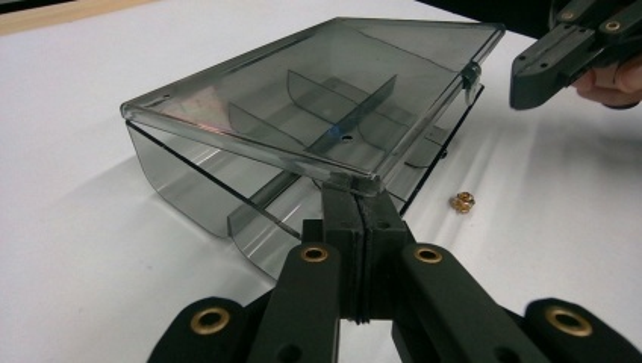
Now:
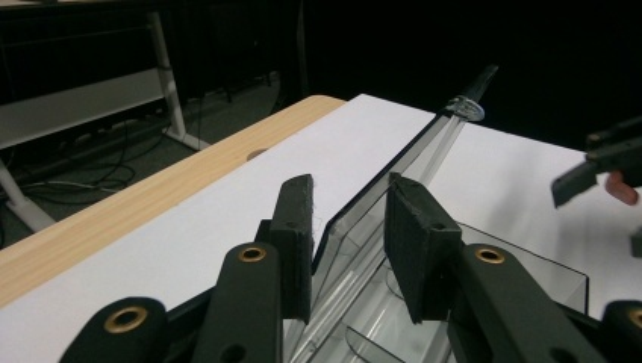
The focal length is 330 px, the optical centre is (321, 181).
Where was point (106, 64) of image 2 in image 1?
out of view
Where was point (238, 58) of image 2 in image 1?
out of view
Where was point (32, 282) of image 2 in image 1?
out of view
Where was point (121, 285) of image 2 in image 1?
out of view
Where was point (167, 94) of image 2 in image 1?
out of view
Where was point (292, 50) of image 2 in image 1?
out of view
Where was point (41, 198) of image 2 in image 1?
out of view
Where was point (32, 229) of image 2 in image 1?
out of view
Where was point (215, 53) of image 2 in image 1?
out of view
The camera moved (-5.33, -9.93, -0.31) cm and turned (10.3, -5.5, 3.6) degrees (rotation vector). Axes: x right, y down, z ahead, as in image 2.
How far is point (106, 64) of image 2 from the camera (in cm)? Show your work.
In image 1: out of view, so can't triangulate
Estimated depth ≈ 168.0 cm
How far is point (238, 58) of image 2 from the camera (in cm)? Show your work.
In image 1: out of view, so can't triangulate
Estimated depth ≈ 234.4 cm
